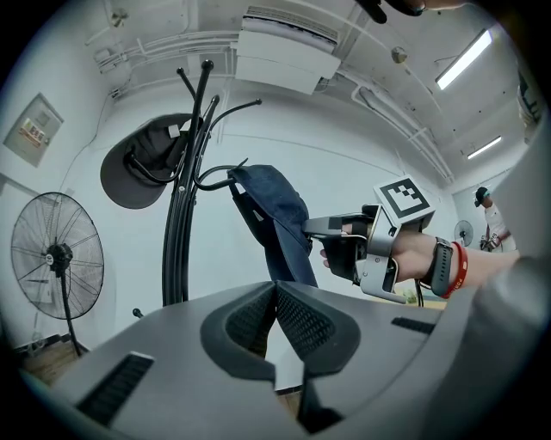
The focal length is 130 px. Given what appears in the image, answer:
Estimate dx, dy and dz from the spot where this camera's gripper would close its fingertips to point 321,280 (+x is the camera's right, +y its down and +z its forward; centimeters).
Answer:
(32.9, 40.0, 76.1)

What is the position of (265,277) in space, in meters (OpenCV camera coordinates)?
(-0.062, 0.370, 0.780)

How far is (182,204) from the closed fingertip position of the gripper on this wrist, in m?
0.246

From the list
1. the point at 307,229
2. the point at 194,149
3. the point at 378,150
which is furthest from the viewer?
the point at 378,150

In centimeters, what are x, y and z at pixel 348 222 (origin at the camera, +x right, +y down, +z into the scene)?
(10.4, 0.5, 17.1)

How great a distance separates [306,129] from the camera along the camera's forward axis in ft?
4.110

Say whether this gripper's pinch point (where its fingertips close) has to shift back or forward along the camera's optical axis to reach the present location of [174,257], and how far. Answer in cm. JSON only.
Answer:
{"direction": "forward", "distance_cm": 9.5}

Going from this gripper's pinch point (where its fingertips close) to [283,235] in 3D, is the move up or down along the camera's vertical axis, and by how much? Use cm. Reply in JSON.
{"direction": "up", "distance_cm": 2.8}

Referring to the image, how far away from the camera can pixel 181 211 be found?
0.748 ft

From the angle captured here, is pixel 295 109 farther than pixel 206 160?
Yes

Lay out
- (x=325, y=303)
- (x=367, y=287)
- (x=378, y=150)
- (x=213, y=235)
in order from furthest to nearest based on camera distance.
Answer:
(x=378, y=150)
(x=213, y=235)
(x=367, y=287)
(x=325, y=303)

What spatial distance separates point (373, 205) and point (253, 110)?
155.3 cm

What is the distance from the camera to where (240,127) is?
1031 millimetres

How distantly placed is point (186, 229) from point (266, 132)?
119.6cm

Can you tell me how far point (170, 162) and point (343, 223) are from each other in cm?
39.5

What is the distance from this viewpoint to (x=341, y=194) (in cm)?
115.0

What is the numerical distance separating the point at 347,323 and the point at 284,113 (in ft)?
5.710

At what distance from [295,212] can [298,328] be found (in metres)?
0.169

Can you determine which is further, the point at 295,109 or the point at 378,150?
the point at 378,150

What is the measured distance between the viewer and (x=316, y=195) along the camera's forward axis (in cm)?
105.9

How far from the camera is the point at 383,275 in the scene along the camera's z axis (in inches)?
5.09

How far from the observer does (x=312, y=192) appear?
1057 mm

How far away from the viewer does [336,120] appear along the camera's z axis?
149.0 cm

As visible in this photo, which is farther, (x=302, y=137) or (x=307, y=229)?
(x=302, y=137)

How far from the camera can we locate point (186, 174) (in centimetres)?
24.2

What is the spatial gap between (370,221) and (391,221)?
0.032 metres

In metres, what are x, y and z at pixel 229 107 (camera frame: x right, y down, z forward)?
(-0.481, -1.167, 1.072)
